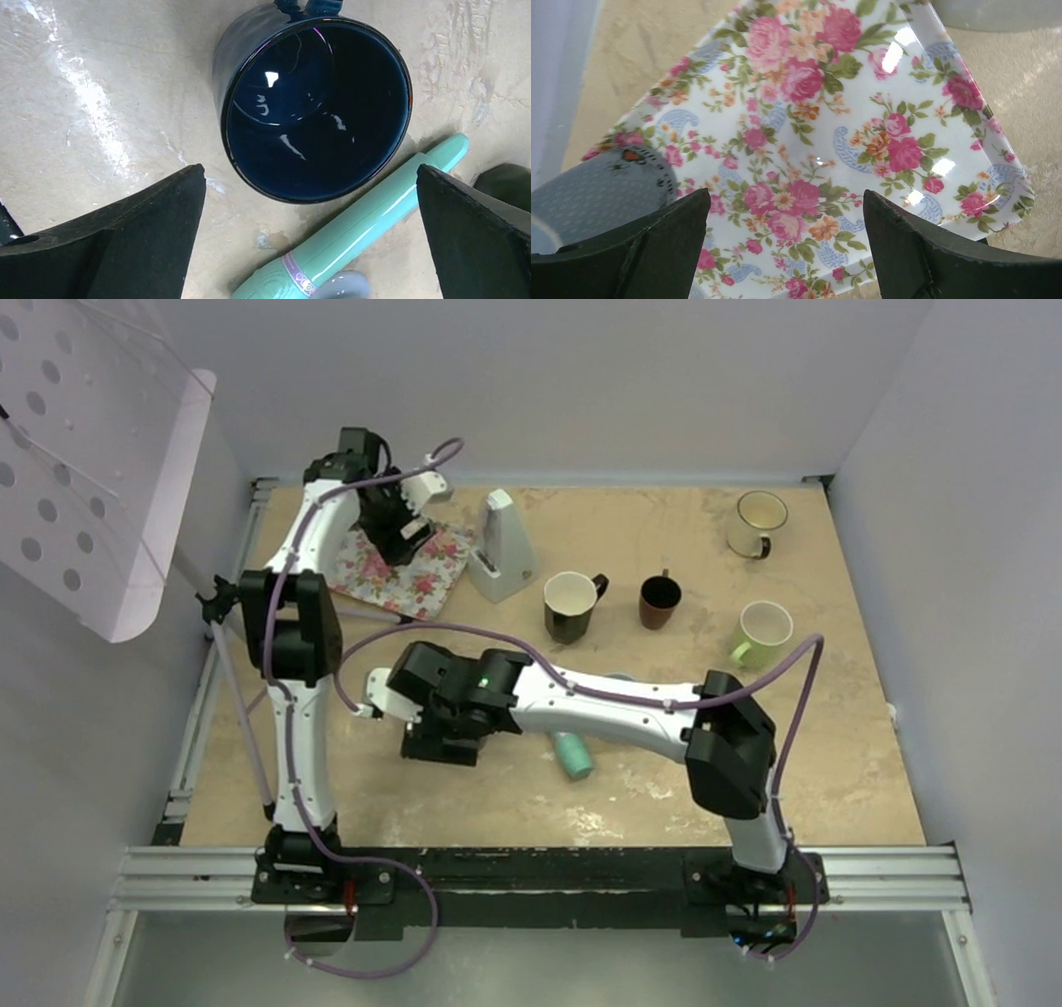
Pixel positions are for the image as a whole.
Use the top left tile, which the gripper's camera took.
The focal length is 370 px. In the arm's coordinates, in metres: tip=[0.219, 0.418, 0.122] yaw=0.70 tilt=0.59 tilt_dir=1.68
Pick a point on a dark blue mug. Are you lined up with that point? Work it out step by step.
Dark blue mug: at (312, 107)
Going straight down, the gripper lands at: (265, 137)
Offset right in the image ≈ 0.038 m
Offset up in the image ≈ 0.009 m
Image right, in the arm's axes = (cos(yaw), sin(yaw)) = (cos(0.70), sin(0.70)) = (0.765, 0.644)
Image up, in the arm's axes = (-sin(yaw), cos(yaw)) = (-0.644, 0.765)
Move = offset right × image right + offset up × image up = 0.038 × (0.765, 0.644) + 0.009 × (-0.644, 0.765) = (0.023, 0.031) m
Target = tip + move = (0.219, 0.418) + (0.023, 0.031) = (0.242, 0.449) m
Distance to move = √(0.023² + 0.031²) = 0.039 m
Lined up (within 0.02 m)? 0.039 ≥ 0.02, so no
